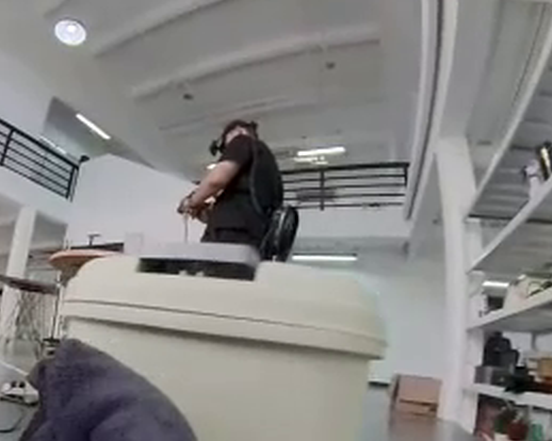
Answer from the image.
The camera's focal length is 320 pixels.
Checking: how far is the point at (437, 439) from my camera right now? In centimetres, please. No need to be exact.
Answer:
160
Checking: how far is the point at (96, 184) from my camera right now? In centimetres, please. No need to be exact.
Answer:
519
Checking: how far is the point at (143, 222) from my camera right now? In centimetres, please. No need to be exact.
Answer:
457
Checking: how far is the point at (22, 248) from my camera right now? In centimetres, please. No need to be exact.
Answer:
429
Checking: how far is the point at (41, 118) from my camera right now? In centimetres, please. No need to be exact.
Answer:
504
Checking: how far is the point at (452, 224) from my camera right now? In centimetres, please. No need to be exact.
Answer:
286
